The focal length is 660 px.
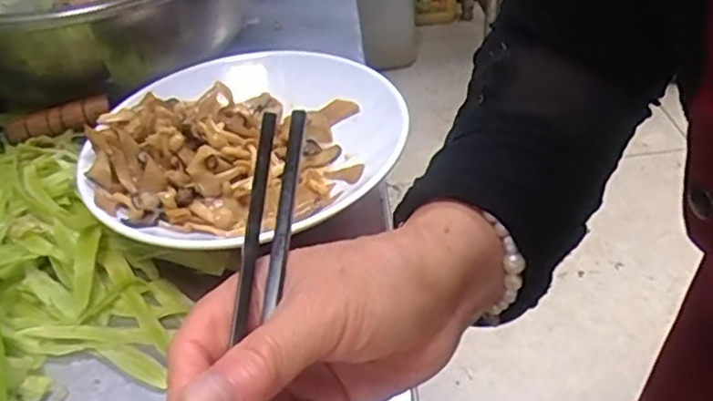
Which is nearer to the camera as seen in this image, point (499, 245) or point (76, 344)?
point (499, 245)

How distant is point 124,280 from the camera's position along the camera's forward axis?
16.05 inches

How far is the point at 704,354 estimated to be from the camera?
1.798 feet

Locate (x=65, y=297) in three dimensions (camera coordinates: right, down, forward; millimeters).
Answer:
(-177, 59, 405)

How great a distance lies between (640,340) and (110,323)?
1.036m

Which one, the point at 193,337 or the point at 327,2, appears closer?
the point at 193,337

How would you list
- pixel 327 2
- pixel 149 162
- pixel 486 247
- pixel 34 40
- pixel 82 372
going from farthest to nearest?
pixel 327 2 > pixel 34 40 > pixel 149 162 > pixel 82 372 > pixel 486 247

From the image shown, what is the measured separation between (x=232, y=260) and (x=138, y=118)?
5.05 inches

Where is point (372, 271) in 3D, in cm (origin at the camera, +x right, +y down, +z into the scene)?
(0.6, 2.6, 24.2)

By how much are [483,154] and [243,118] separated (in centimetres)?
24.2

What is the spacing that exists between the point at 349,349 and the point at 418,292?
33 millimetres

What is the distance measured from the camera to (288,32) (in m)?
0.674

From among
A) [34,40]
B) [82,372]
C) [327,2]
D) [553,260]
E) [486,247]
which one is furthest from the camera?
[327,2]

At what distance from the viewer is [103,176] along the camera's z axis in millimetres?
412

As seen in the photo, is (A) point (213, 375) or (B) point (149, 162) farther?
(B) point (149, 162)

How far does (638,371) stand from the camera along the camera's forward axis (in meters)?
1.158

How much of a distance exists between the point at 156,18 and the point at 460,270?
0.388 metres

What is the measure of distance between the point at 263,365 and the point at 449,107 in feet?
5.521

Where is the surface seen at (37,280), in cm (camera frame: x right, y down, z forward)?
(-19.9, 5.0, 41.6)

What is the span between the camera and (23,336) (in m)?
0.383

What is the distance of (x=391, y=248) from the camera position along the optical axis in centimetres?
25.4

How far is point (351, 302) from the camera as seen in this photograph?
0.229 meters

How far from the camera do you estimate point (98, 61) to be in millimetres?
560
